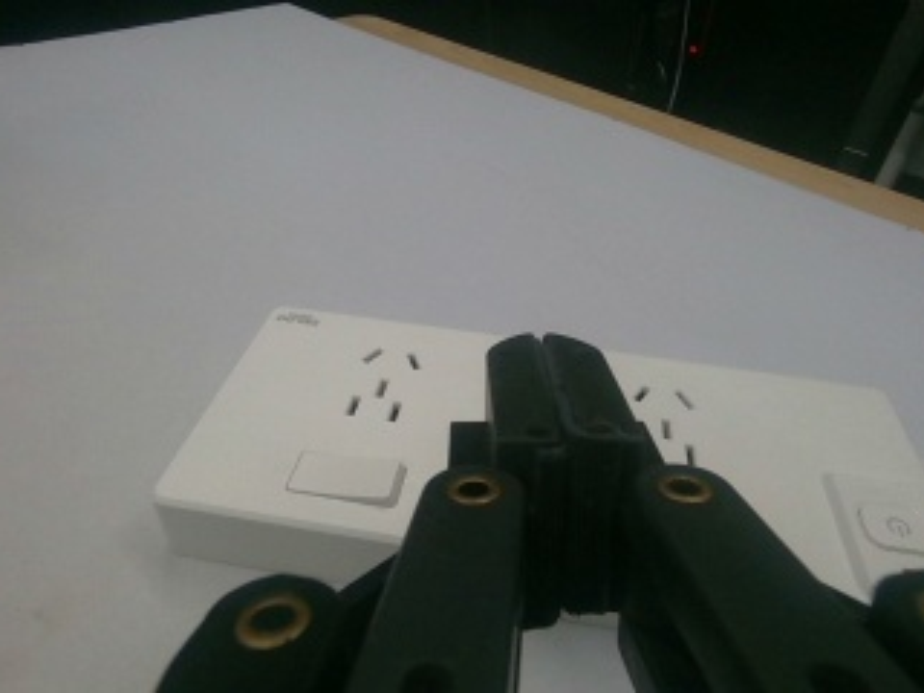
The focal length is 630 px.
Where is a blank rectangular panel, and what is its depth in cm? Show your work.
Position in the image: (345, 477)
Edge pixels: (292, 468), (401, 484)
Size in the image = √((401 - 292)² + (484 - 468)²) = 110 px
Actual size ≈ 3.1 cm
Depth = focal length · actual size / size in the image = 630 · 3.1 / 110 = 17.8 cm
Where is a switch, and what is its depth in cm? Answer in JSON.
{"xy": [887, 526], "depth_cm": 16.6}
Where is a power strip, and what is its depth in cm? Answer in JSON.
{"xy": [428, 405], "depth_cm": 19.5}
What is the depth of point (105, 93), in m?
0.438
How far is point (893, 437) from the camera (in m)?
0.197
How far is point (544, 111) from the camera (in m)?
0.469
